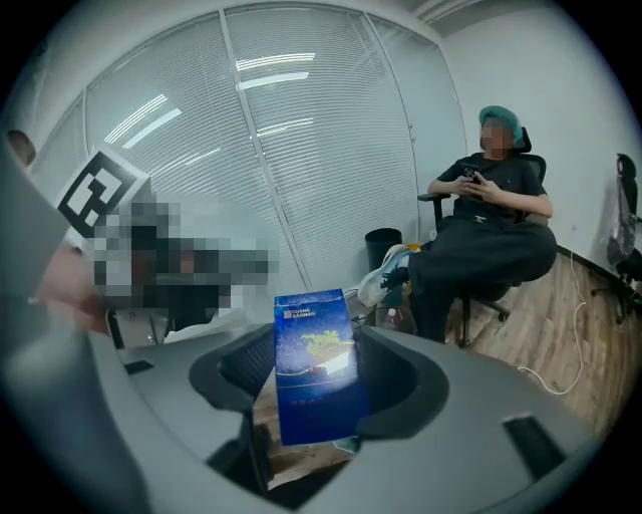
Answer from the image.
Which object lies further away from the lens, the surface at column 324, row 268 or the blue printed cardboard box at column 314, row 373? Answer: The surface at column 324, row 268
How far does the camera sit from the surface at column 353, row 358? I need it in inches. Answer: 3.4 inches
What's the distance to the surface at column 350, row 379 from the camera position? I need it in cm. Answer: 7.7 centimeters
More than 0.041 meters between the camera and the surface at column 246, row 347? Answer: Yes
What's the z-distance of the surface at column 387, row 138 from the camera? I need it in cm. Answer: 82.4 centimeters
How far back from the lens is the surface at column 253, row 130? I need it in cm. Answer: 59.2 centimeters
